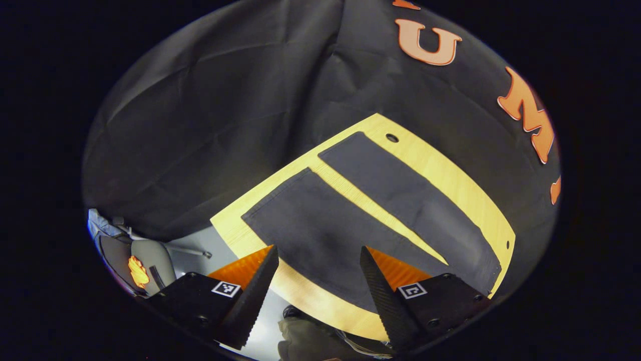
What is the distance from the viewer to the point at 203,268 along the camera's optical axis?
71.5 centimetres

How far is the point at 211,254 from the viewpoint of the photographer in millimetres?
803

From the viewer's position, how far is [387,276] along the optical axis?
84mm

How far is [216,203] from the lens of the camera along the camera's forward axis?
798 mm

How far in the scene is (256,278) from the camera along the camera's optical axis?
0.082m

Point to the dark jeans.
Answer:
[350, 220]

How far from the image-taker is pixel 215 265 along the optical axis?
0.760 meters

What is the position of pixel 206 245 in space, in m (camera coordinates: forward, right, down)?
(0.832, -0.788, 0.483)

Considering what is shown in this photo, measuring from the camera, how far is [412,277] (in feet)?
0.250

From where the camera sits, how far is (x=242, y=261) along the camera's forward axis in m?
0.101

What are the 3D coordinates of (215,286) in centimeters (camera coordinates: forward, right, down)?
(5.7, -5.9, 6.5)
